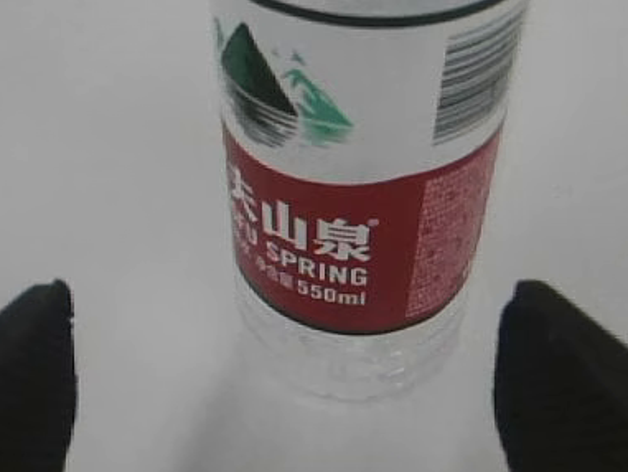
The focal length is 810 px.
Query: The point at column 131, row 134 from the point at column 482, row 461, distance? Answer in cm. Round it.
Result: Roughly 16 centimetres.
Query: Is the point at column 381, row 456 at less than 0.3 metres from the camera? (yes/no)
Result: yes
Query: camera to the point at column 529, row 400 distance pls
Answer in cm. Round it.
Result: The point at column 529, row 400 sits about 10 centimetres away.
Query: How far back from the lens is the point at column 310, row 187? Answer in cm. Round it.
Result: About 16 centimetres.
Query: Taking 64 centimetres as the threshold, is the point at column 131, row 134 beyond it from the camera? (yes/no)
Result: no
